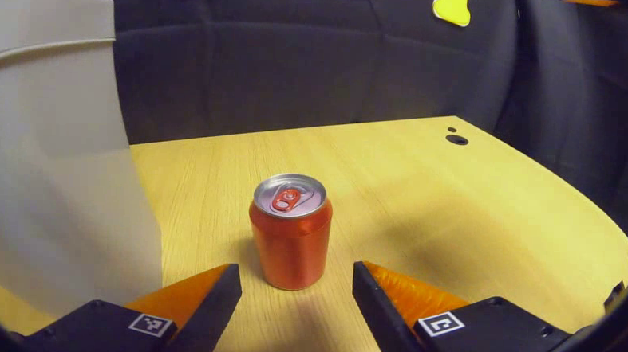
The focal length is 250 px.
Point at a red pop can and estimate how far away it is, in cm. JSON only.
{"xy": [290, 230], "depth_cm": 17.3}
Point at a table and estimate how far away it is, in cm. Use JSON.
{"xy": [426, 190], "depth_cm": 36.0}
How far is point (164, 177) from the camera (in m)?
0.380
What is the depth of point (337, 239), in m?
0.283
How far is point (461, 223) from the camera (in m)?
0.291
